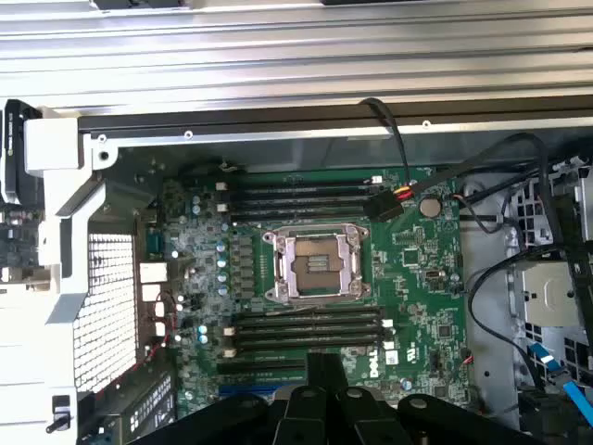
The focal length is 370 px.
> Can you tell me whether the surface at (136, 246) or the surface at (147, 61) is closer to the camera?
The surface at (136, 246).
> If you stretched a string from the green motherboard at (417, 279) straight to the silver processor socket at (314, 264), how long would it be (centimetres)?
10.3 cm.
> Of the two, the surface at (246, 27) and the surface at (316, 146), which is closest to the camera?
The surface at (316, 146).
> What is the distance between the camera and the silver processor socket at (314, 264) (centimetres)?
36.0 cm.
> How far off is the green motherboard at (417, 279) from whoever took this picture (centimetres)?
36.1 cm.
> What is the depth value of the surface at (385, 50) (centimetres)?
38.8 cm.
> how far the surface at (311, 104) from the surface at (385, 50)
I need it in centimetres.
10.0 cm.
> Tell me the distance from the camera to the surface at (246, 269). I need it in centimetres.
35.7 cm.
